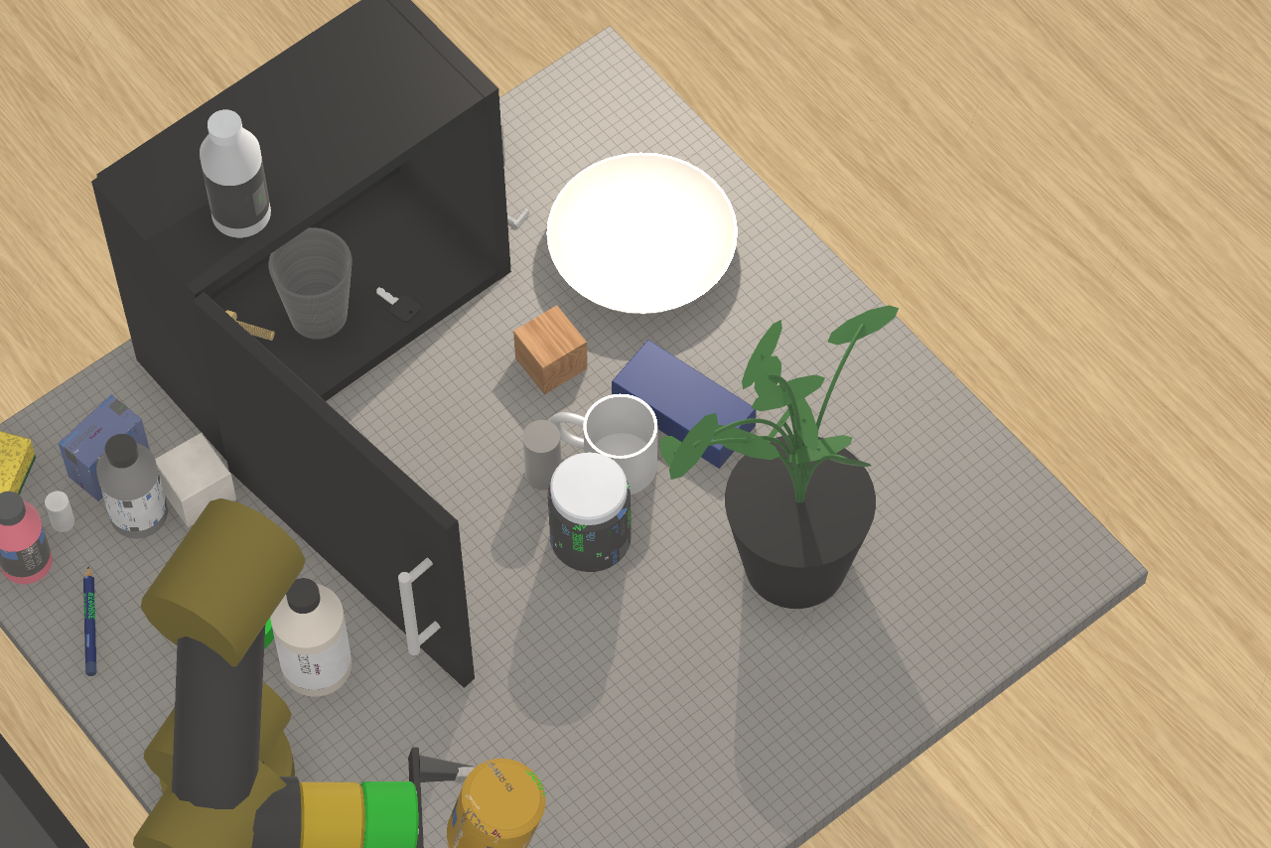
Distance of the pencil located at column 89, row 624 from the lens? 3.31 m
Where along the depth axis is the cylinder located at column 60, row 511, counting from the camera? 3.33 m
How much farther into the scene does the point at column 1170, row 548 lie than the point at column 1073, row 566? 0.99 m
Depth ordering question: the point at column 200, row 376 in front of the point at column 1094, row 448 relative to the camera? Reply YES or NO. YES
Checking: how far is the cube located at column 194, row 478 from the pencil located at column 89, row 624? 0.17 m
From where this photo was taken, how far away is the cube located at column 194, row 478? 3.33 m
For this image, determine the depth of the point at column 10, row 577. 3.33 m
